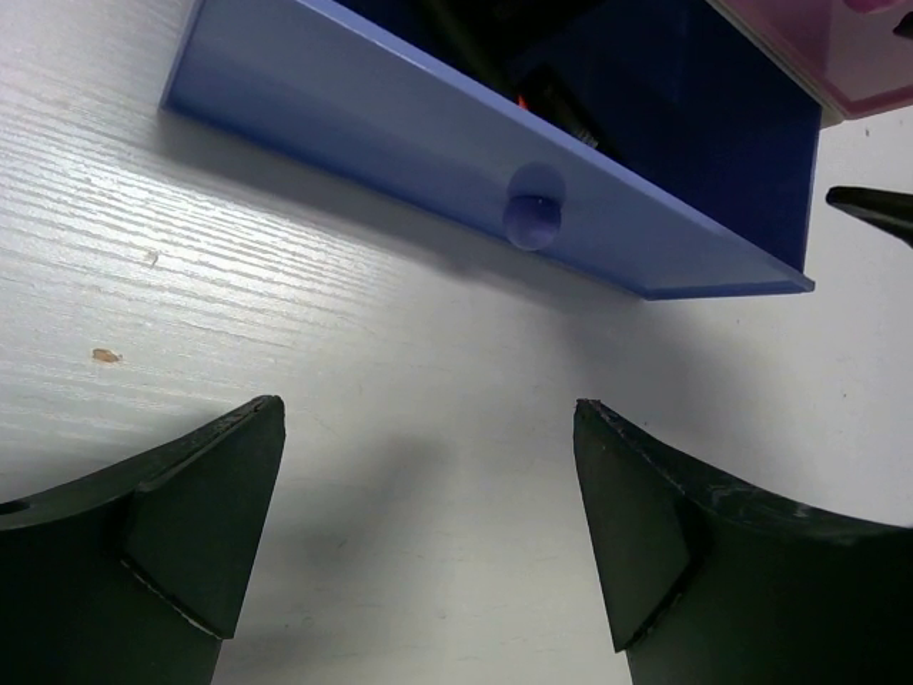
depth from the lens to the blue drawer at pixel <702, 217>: 174 millimeters
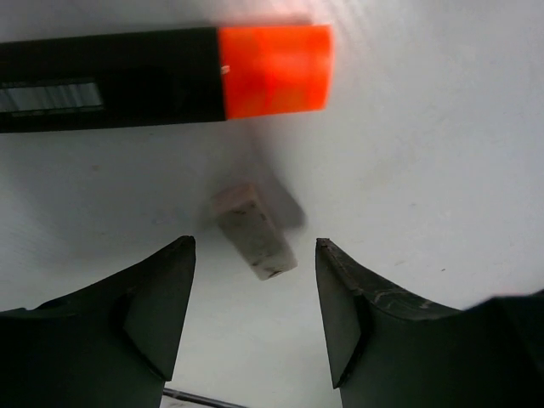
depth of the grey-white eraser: 138 millimeters
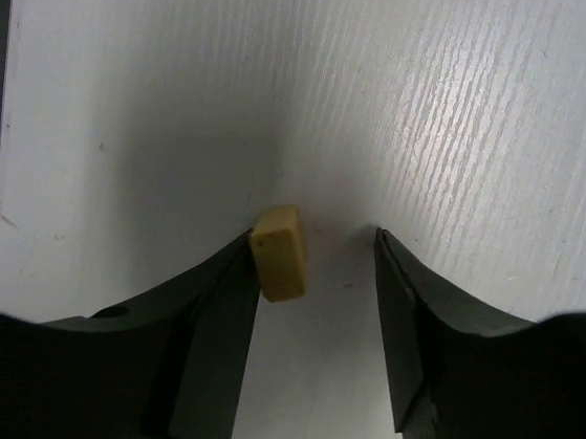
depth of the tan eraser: 120 millimeters
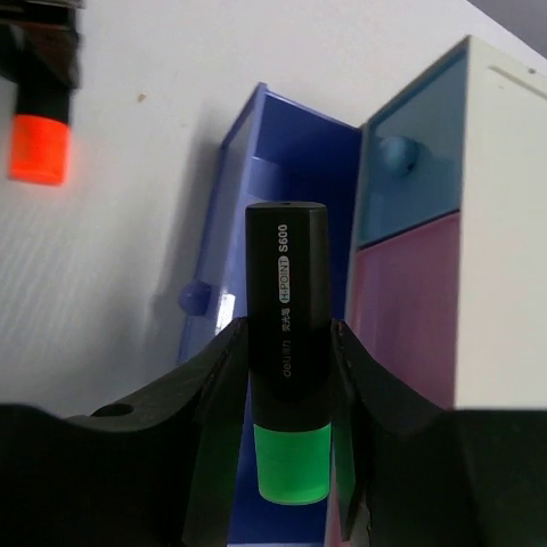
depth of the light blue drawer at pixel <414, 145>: 207 millimeters
